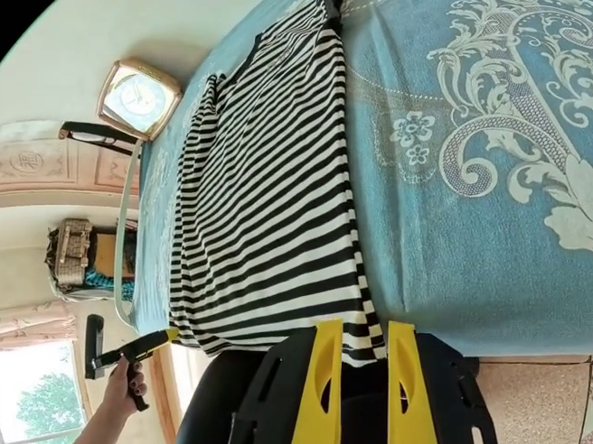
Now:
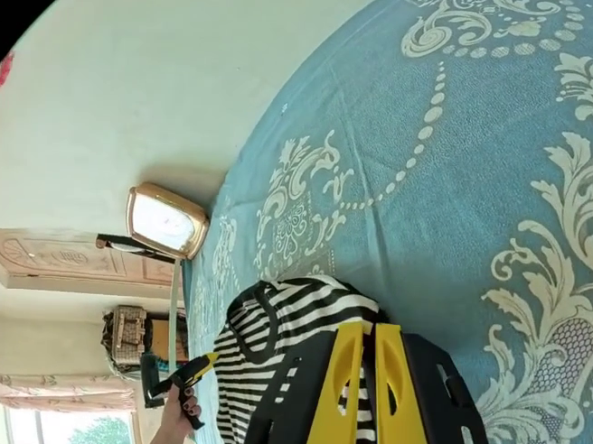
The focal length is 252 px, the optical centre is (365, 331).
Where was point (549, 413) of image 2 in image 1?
[496, 40]
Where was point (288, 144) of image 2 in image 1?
[296, 2]
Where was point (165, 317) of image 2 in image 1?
[112, 230]
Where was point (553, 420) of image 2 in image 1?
[500, 42]
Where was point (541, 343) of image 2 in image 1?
[482, 21]
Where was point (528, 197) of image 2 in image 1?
out of view
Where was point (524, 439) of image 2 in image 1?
[485, 51]
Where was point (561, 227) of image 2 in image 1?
out of view
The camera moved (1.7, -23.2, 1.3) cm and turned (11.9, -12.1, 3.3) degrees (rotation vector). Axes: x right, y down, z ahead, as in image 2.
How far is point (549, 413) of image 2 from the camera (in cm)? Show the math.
Same point in image 1: (496, 40)
Lens distortion: too large to triangulate
Depth ≈ 9.7 cm
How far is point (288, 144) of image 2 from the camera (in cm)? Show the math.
Same point in image 1: (296, 2)
Lens distortion: too large to triangulate
Depth ≈ 30.7 cm
